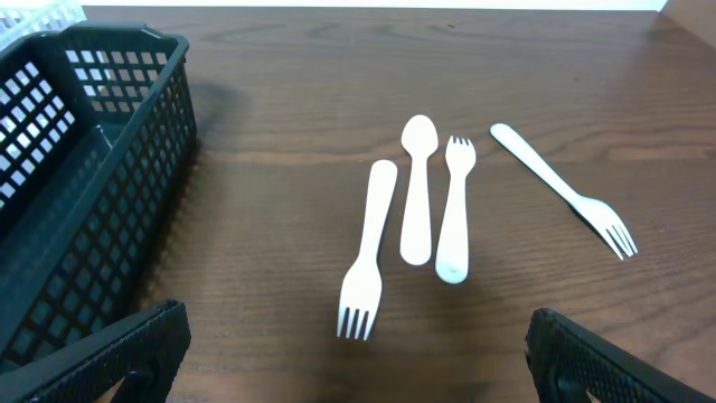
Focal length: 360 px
(1) Lateral offset, tool tip to the white spoon located at 418,140?
Solution: Right: 2.3 inches.
(2) Which way is the white fork located at 453,246, left or right of the gripper jaws?
Solution: Right.
(3) Sideways, where's the black container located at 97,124 compared to the fingertips?
Solution: Left: 9.4 inches.
(4) How far must the end effector move forward until its tips are level with the black container?
Solution: 10.1 inches.
(5) Ignoring left-right and up-down, how far ahead of the fingers along the gripper's axis is the white fork located at 453,246?
Solution: 6.1 inches.
